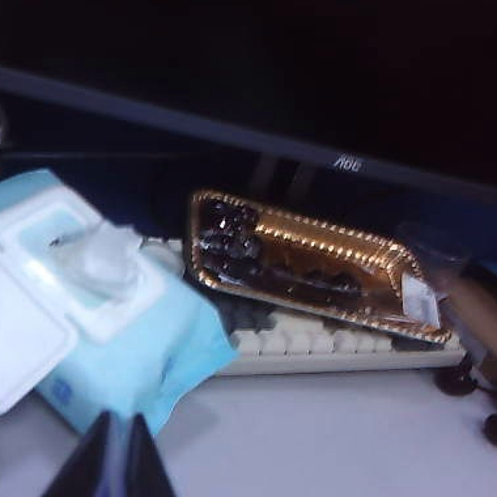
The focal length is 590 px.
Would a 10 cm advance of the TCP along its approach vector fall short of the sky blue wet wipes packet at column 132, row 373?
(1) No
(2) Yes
(2)

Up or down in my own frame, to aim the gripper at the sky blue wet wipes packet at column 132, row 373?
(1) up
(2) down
(2)

